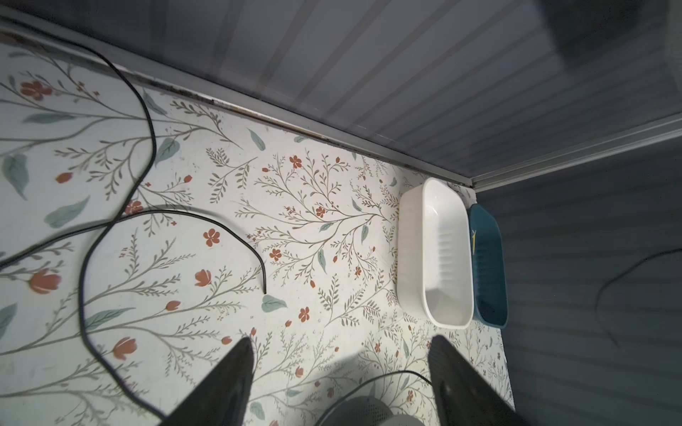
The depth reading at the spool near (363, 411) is 33.3 centimeters.
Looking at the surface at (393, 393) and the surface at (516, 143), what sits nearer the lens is the surface at (393, 393).
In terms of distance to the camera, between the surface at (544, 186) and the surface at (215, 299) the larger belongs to the surface at (544, 186).
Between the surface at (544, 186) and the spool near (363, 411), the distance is 69.2 centimeters.
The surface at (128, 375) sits 19.9 centimeters from the camera.
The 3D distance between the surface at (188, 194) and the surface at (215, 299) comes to 10.6 centimeters.
